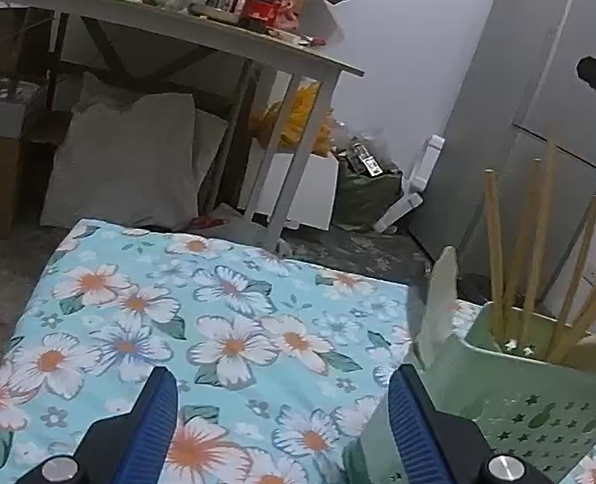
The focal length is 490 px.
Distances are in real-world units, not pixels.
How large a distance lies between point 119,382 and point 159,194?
4.266 ft

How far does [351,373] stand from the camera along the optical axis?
395 millimetres

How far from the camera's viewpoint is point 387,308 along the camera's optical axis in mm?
511

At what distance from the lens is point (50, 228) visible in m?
1.366

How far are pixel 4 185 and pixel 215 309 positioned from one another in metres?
1.077

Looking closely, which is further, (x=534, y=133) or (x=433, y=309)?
(x=534, y=133)

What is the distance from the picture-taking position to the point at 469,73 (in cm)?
222.3

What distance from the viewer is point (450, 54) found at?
2232 mm

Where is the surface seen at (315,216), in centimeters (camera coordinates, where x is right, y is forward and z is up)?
(7.0, 194.3, 10.2)

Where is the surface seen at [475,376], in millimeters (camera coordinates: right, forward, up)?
(97, 244, -72)

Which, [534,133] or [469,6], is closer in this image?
[534,133]

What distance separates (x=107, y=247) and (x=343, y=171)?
5.564 feet

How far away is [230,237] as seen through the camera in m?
1.316

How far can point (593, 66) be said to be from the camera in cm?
27.2

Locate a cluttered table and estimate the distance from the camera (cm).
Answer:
[125,9], 86.3 cm

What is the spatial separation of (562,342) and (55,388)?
1.032ft

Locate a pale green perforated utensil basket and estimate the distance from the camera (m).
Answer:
[543,395], 0.260 m

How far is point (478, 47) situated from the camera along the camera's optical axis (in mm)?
2181

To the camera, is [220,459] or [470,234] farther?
[470,234]

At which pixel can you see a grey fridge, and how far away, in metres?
[543,95], 1.745 metres
